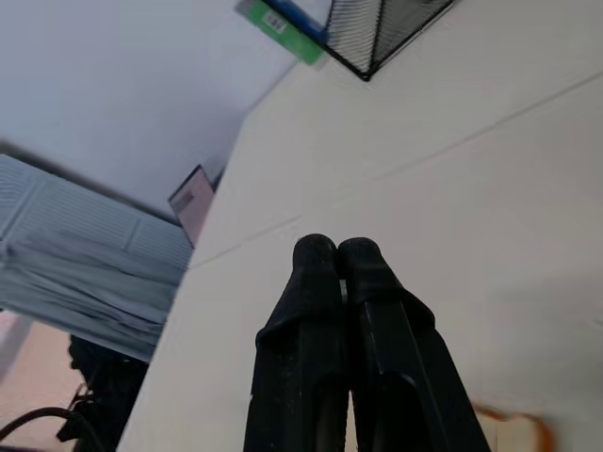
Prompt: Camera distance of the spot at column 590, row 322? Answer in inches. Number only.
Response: 5.9

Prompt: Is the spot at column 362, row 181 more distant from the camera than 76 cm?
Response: nope

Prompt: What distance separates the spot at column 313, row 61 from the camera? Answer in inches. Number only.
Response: 20.7

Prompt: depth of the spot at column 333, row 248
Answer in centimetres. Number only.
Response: 9.3

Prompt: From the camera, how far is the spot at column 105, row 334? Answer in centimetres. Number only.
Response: 121.5

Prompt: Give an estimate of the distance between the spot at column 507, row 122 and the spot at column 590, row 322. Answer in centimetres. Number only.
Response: 12.8

